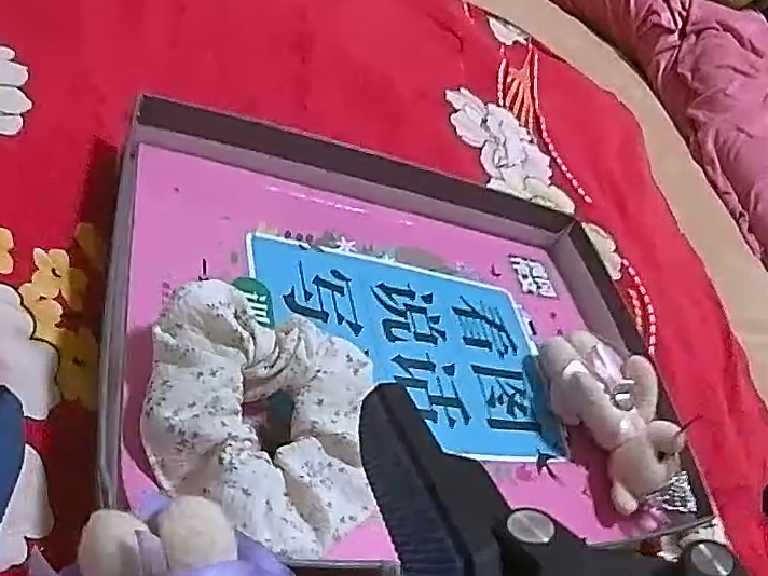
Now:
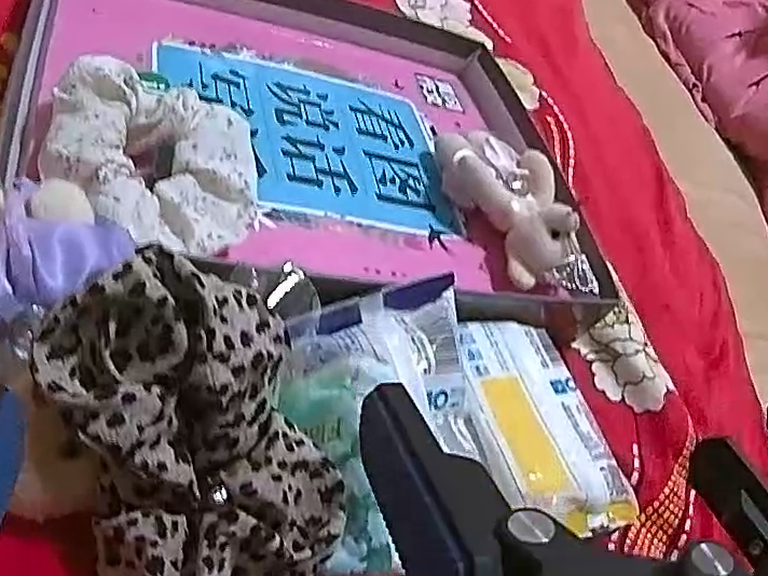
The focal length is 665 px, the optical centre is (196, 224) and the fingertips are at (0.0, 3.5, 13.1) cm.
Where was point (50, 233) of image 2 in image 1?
out of view
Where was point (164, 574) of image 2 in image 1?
out of view
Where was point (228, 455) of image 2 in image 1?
out of view
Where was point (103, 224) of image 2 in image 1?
[248, 556]
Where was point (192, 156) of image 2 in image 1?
[318, 416]
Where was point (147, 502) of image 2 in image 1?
out of view
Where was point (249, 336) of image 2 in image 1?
out of view
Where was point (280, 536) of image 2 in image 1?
out of view
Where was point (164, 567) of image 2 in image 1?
out of view
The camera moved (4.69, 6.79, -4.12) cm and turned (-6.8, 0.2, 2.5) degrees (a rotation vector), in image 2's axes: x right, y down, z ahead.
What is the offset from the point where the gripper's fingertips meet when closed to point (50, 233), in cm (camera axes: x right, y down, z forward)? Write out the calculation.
In image 1: out of view, so can't triangulate
Depth by eye ≈ 19.5 cm
Right of the camera = (x − centre x) × depth ÷ focal length = (50 − 196) × 19.5 ÷ 665 = -4.3 cm
Down from the camera = (y − centre y) × depth ÷ focal length = (233 − 224) × 19.5 ÷ 665 = 0.3 cm
From the fingertips = (right, down, depth) − fingertips = (-4.3, 0.3, 19.5) − (0.0, 3.5, 13.1) = (-4.3, -3.2, 6.4) cm
Between the fingers? no
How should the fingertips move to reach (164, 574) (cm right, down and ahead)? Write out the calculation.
In image 1: out of view, so can't triangulate
Depth by eye ≈ 16.7 cm
Right of the camera ≈ -0.9 cm
Down from the camera ≈ 9.8 cm
From the fingertips = (right, down, depth) − fingertips = (-0.9, 9.8, 16.7) − (0.0, 3.5, 13.1) = (-0.9, 6.3, 3.6) cm
Between the fingers? no
